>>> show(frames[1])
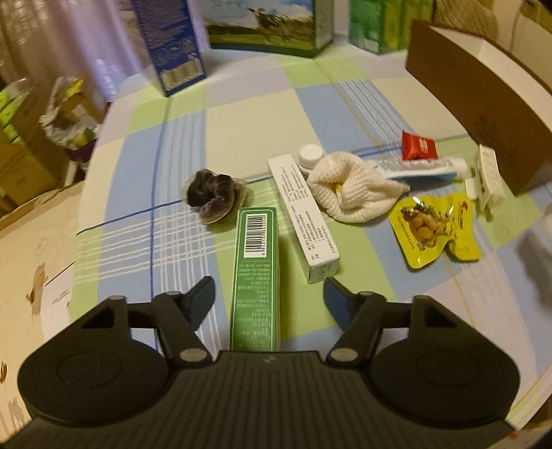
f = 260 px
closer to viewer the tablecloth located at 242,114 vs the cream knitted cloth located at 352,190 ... the cream knitted cloth
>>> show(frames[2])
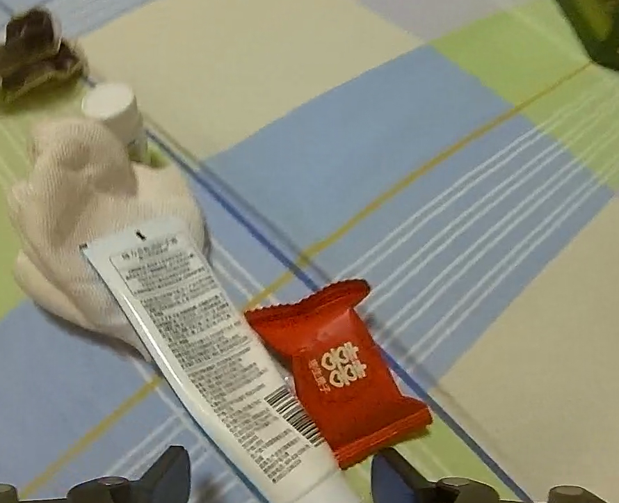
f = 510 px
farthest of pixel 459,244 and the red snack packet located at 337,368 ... pixel 459,244
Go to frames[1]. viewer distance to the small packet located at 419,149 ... 0.27 metres
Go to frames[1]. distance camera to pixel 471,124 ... 0.29 metres
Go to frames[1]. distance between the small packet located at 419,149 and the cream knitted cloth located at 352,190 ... 0.13 metres
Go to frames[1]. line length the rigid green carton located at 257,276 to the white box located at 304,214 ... 0.07 metres
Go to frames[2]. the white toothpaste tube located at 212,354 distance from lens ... 0.17 metres
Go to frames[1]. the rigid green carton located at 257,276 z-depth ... 0.17 metres
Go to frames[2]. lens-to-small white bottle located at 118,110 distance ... 0.21 metres
